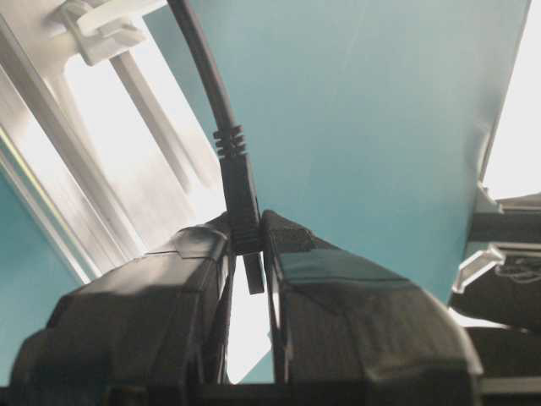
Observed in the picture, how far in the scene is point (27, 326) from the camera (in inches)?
7.04

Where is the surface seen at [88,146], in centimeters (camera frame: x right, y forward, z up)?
(-5.3, 16.7, 1.3)

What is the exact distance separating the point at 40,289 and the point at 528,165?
34.3 cm

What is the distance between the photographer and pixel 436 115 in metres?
0.327

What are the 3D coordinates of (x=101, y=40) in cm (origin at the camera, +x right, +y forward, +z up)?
(-4.7, 16.2, 4.4)

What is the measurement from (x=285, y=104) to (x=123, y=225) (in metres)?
0.109

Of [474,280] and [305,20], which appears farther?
[474,280]

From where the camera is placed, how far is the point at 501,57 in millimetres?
377

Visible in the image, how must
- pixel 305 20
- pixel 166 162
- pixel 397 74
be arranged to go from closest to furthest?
pixel 166 162
pixel 305 20
pixel 397 74

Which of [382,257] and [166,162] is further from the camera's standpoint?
[382,257]

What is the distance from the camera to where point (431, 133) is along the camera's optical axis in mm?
323

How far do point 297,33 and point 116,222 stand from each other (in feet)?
0.453

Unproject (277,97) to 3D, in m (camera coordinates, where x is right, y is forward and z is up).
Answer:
(0.008, 0.250, 0.042)

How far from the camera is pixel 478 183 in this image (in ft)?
1.157

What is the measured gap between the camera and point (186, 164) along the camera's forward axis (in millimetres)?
188

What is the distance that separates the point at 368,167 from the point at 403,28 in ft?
0.285

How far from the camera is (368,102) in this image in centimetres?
28.9

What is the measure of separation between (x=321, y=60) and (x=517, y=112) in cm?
19.5

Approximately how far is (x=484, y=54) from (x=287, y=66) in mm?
177

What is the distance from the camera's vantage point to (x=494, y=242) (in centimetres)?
32.1

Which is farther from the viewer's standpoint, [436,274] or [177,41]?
[436,274]

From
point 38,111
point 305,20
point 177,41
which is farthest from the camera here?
point 305,20

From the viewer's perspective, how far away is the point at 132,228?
175 millimetres
